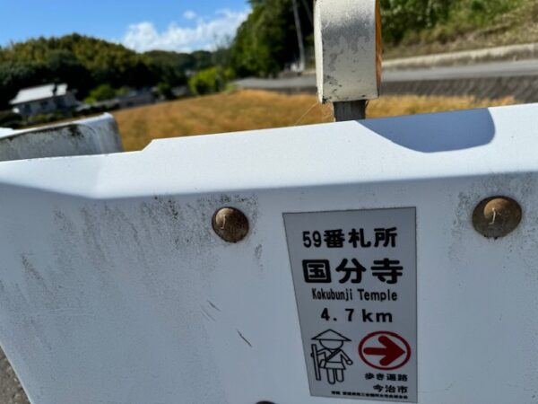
From this photo, how wide is the rusty bolt near [497, 216]?
3.6 centimeters.
What's the depth to the sign sticker on guardrail?
37.0 centimeters.
Estimate the physical length of the sign sticker on guardrail from the picture.
13.9 centimeters.
narrower than 6 centimeters, the sign sticker on guardrail?
Nope.
